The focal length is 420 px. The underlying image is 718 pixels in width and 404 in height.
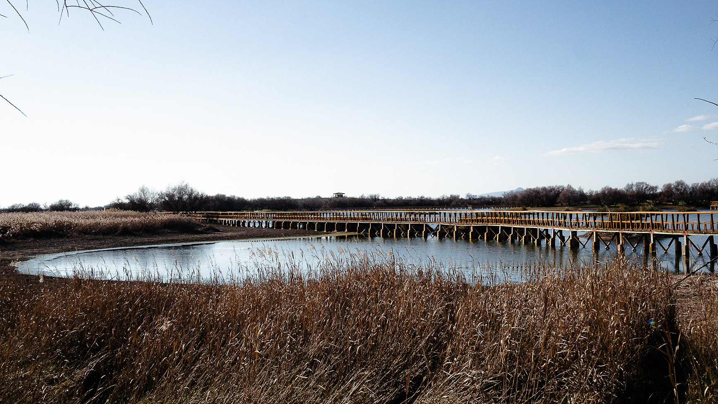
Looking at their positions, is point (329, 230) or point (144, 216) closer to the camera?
point (144, 216)

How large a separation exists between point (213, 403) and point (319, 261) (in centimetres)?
463

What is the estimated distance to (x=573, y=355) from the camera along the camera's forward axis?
5325mm

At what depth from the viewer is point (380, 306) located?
6586mm

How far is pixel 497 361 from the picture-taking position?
5.12 m

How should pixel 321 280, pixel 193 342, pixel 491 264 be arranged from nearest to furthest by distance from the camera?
pixel 193 342 → pixel 321 280 → pixel 491 264

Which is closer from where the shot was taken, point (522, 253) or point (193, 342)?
point (193, 342)

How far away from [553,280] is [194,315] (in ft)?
20.0

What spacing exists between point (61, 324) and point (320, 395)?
4.14 meters

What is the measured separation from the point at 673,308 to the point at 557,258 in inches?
795

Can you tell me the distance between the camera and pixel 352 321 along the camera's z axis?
607 centimetres

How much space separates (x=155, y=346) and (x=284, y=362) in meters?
1.74

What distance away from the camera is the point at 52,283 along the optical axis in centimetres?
982

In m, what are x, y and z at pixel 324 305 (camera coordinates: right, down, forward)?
(-0.54, 1.65, 6.66)

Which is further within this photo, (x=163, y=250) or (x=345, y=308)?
(x=163, y=250)

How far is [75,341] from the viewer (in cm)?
582

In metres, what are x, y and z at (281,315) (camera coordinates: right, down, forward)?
(-1.14, 1.68, 6.15)

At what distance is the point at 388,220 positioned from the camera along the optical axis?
2002 inches

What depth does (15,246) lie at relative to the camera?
2706cm

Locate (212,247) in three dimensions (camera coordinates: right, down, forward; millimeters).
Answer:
(-11784, 3672, 33893)

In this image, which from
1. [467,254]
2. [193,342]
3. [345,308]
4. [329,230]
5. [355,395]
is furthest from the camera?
[329,230]

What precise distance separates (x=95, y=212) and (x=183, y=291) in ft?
175

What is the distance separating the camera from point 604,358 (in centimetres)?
532
